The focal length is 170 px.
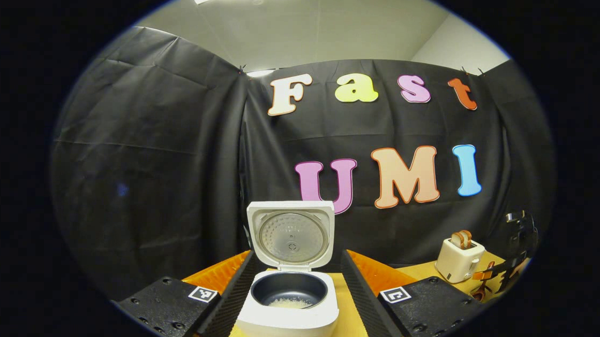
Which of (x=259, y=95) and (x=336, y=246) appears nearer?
(x=336, y=246)

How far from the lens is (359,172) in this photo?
2.375 ft

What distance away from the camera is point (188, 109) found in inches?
22.68

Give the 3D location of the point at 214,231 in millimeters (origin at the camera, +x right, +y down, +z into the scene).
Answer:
(-389, 319, 659)

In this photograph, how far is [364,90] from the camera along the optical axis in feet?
2.530

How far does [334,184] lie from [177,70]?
937 millimetres

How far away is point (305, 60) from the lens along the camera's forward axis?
1035 mm

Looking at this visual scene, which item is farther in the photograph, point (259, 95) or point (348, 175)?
point (259, 95)

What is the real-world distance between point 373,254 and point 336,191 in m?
0.397

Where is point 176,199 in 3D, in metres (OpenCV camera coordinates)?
(-0.456, 0.124, 0.502)

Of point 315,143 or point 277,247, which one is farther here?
point 315,143

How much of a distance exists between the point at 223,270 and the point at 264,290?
0.403 meters

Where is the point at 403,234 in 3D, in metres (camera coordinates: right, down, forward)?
(0.479, 0.335, 0.628)

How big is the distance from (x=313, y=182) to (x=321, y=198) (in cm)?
9.6

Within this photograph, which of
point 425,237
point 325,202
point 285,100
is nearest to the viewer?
point 325,202

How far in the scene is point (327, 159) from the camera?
0.792 m

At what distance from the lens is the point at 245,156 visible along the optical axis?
0.884 meters

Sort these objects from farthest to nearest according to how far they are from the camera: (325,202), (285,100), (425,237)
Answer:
(285,100) → (425,237) → (325,202)

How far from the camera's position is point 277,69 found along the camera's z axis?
1.021 m

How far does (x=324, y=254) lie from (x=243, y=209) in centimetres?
56.7

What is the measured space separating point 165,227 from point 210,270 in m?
0.544

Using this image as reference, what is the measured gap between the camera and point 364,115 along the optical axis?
754 mm

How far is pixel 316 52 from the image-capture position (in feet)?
3.242
